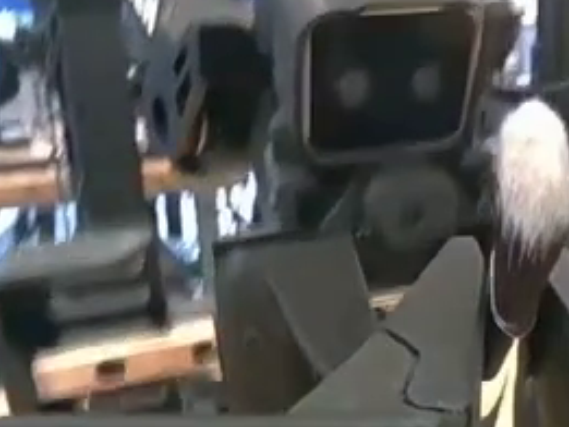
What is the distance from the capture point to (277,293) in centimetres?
17.7

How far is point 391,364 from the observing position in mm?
68

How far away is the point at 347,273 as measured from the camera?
0.590ft

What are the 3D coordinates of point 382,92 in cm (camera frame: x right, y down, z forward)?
(2.5, -3.1, 17.7)

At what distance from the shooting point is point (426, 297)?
83 millimetres

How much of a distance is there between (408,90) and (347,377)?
0.399ft

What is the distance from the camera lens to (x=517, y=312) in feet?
0.275

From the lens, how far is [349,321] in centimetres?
17.3

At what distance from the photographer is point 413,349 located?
70mm

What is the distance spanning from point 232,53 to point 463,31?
0.318 ft

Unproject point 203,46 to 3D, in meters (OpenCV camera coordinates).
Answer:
(-0.026, -0.056, 0.243)

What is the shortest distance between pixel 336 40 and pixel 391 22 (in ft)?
0.045

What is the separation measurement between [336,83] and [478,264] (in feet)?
0.302

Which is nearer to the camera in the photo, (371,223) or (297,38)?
(297,38)

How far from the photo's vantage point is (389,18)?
0.537ft

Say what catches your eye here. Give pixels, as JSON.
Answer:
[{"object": "fluffy-tipped brush", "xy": [530, 190]}]
